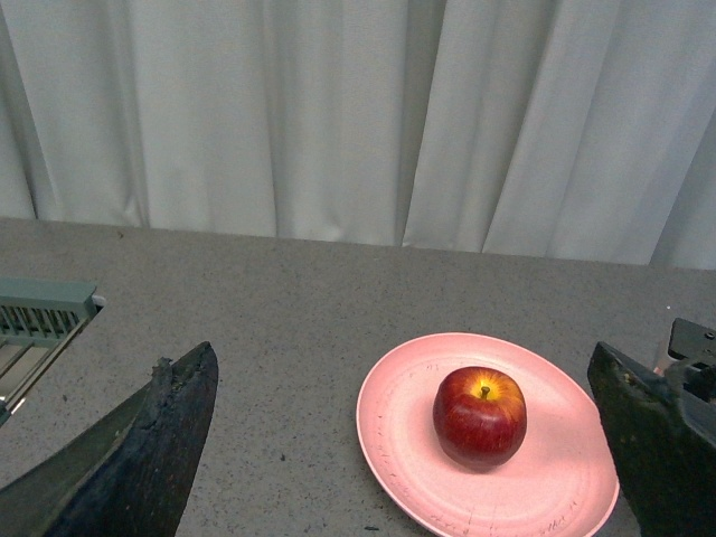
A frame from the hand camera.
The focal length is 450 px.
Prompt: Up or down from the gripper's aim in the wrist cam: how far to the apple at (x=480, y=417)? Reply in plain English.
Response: Viewed through the wrist-mounted camera, the apple at (x=480, y=417) is displaced vertically from the gripper's boresight by 20.5 centimetres down.

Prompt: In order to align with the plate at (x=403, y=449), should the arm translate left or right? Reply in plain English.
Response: The side of the gripper that the plate at (x=403, y=449) is on is the right.

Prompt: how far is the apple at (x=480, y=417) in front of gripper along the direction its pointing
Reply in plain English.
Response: Along where the gripper points, the separation between its tips and the apple at (x=480, y=417) is 16.7 centimetres.

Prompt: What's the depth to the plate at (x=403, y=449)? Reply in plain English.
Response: The plate at (x=403, y=449) sits 39.6 centimetres from the camera.

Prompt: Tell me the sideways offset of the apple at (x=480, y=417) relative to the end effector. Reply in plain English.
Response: The lateral offset of the apple at (x=480, y=417) from the gripper fingertips is 8.7 centimetres right.

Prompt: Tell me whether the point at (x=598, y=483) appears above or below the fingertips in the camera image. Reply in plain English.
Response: In the camera image, the point at (x=598, y=483) is below the fingertips.

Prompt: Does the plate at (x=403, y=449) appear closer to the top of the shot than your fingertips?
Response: No.

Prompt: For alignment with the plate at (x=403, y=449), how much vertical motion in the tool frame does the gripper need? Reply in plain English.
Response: In the gripper frame, the vertical correction needed to align with the plate at (x=403, y=449) is 26.5 centimetres down.

